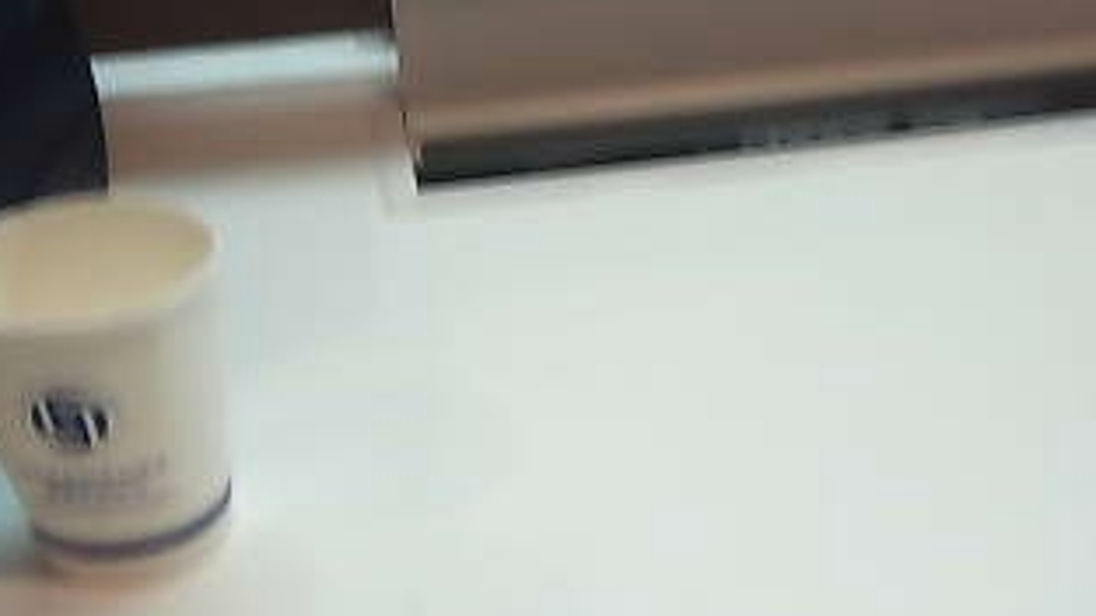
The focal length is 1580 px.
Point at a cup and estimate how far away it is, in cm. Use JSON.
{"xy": [92, 390], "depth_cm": 38.5}
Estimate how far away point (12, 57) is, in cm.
53.8
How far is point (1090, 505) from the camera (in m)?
0.435
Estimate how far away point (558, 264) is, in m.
0.573
